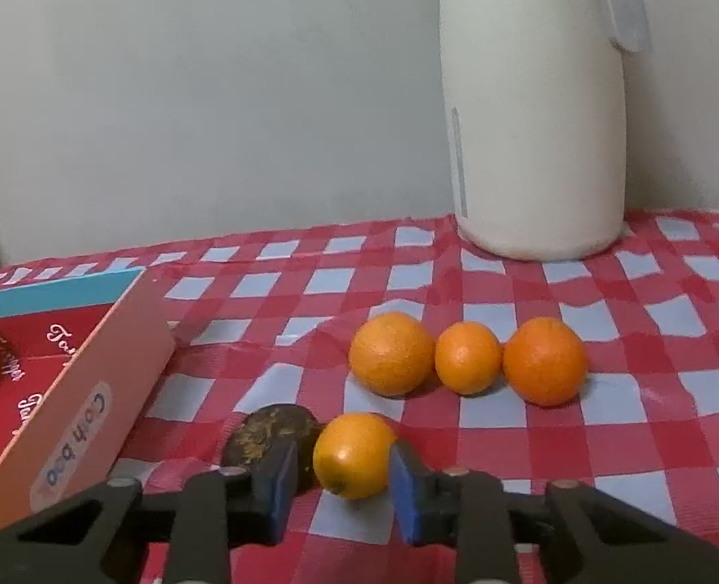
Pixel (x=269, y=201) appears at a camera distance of 19.1 in.
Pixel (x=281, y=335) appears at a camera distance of 11.6 in.
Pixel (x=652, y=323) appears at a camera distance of 9.6 in.
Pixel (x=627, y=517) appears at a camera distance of 2.8 in.
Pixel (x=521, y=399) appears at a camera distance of 8.5 in.
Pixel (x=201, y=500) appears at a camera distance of 3.1 in.
